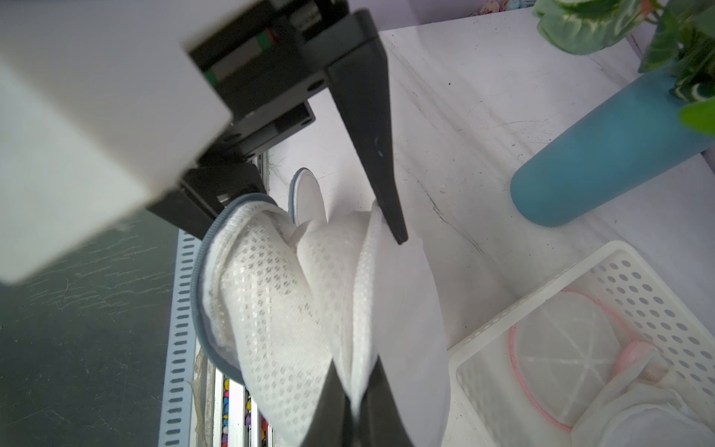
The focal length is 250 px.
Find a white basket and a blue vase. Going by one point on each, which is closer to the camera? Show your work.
White basket: pixel (614, 276), depth: about 31.6 cm
Blue vase: pixel (629, 140), depth: about 22.7 cm
Compare the depths: 22.7 < 31.6
Answer: blue vase
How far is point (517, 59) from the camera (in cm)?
48.5
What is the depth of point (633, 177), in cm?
25.0
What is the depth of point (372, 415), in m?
0.063
